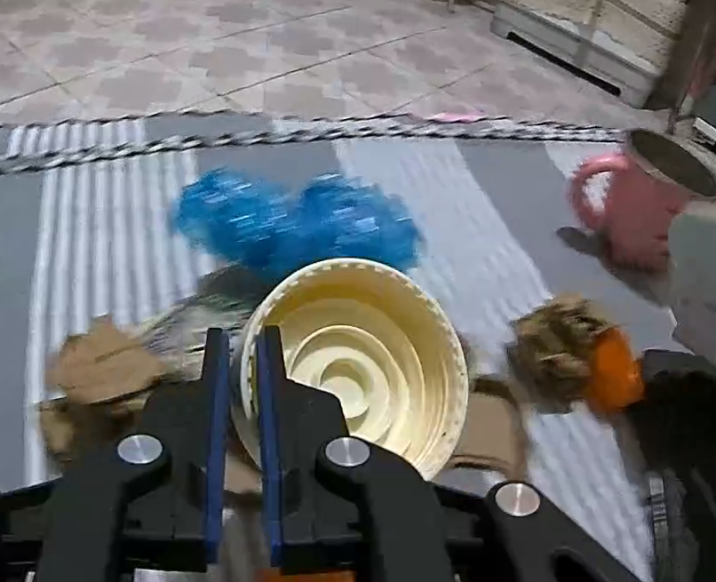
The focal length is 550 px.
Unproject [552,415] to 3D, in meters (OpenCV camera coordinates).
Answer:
(0.093, 0.060, 0.243)

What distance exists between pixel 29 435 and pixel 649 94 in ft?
7.47

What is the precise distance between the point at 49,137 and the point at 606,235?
1.192 ft

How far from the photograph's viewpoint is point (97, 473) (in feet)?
0.22

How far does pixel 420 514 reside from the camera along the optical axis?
6.8 cm

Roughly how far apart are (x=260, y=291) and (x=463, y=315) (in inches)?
4.13

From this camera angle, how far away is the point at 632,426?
0.24m

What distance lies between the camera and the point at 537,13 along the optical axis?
1.92 m

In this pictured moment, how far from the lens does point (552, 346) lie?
24.2cm

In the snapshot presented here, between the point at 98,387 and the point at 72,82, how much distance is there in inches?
54.05

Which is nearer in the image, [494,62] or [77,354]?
[77,354]

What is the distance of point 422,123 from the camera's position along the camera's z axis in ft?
1.27

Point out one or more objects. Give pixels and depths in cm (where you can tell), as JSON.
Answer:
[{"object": "cream plastic bowl", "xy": [363, 365], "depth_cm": 13.1}, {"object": "packet", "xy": [714, 258]}]

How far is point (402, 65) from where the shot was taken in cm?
164.0

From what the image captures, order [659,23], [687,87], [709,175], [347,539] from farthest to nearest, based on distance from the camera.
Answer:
1. [687,87]
2. [659,23]
3. [709,175]
4. [347,539]

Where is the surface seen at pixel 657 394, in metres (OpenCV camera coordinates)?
(0.156, 0.057, 0.249)

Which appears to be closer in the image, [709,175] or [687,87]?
[709,175]

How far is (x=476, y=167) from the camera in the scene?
366 millimetres
